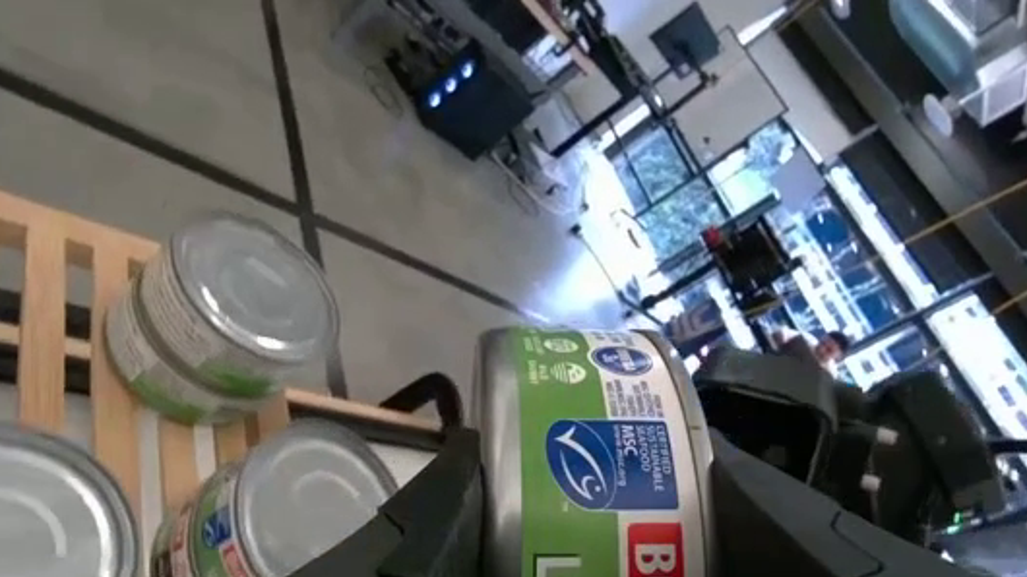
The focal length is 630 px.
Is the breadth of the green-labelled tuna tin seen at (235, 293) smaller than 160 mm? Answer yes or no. yes
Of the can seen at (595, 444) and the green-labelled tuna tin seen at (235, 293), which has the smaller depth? can
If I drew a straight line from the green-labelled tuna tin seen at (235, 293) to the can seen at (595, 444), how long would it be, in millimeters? 239
